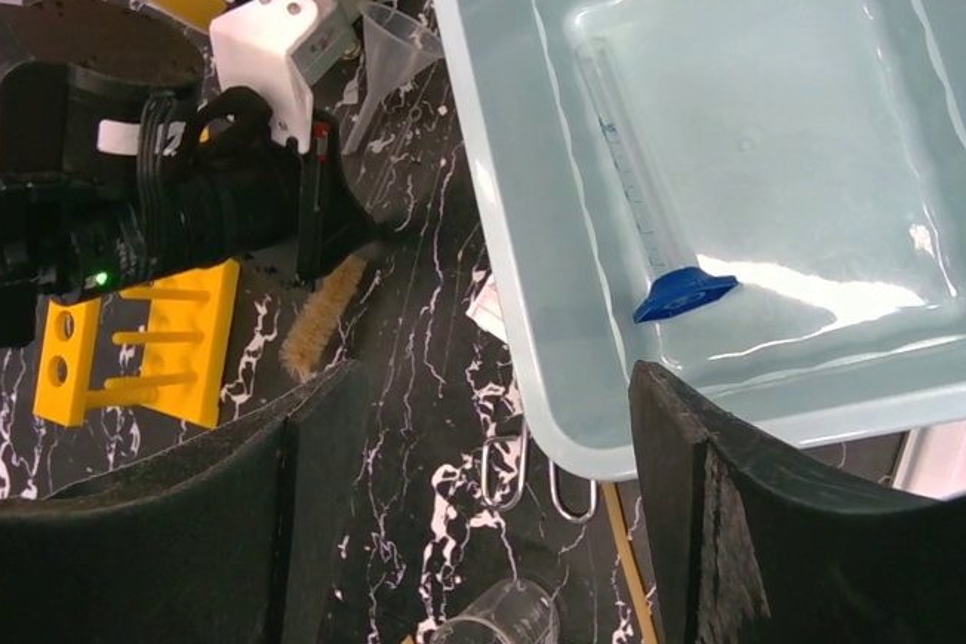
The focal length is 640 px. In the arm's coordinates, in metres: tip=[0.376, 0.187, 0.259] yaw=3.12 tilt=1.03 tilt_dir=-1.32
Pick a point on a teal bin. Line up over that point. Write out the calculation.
Teal bin: at (882, 98)
Going straight down, the gripper lands at: (679, 364)
Error right in the image ≈ 0.111 m
Error up in the image ≈ 0.138 m
Image right, in the arm's axes = (cos(yaw), sin(yaw)) = (cos(3.12), sin(3.12)) = (-1.000, 0.022)
Image up, in the arm's axes = (-sin(yaw), cos(yaw)) = (-0.022, -1.000)
Move = error right × image right + error up × image up = 0.111 × (-1.000, 0.022) + 0.138 × (-0.022, -1.000) = (-0.114, -0.136) m
New position = tip + move = (0.376, 0.187) + (-0.114, -0.136) = (0.262, 0.051) m
Length of the move = √((-0.114)² + (-0.136)²) = 0.177 m
Already lined up (within 0.02 m)? 0.177 ≥ 0.02, so no
